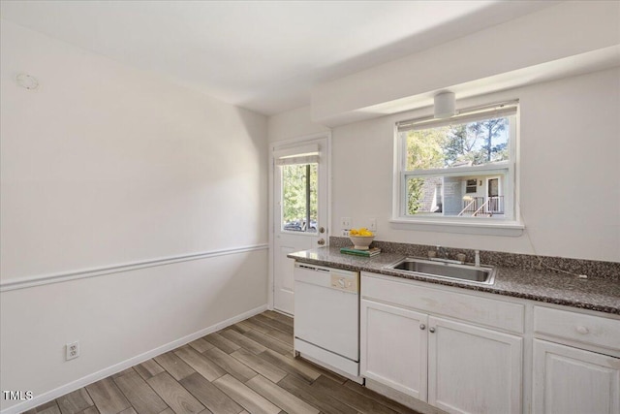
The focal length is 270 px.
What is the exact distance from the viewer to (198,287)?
280cm

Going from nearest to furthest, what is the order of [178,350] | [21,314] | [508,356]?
[508,356] → [21,314] → [178,350]

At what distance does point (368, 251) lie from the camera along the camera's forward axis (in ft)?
7.91

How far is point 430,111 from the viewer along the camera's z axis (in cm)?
232

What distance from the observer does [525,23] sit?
5.41 feet

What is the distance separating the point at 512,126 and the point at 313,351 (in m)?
2.38

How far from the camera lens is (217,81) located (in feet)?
8.41

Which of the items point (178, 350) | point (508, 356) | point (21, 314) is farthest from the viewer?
point (178, 350)

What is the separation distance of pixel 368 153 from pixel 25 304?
2.88 meters

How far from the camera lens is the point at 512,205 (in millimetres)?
2002

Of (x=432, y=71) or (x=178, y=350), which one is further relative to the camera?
(x=178, y=350)

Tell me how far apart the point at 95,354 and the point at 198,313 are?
2.83 feet

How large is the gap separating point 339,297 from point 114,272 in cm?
184

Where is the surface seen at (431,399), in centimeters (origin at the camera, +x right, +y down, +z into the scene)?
(78, 123, 172)

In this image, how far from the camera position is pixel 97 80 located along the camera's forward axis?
211cm

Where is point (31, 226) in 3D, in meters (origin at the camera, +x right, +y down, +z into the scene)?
(-1.88, 0.13, 1.82)

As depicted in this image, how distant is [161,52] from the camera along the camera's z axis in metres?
2.07

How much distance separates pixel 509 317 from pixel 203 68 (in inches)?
110

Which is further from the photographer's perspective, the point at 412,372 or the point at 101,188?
the point at 101,188

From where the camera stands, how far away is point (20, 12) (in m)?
1.64

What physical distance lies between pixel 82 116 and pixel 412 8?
241 cm

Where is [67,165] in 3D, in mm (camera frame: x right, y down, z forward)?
(-1769, -304, 1965)
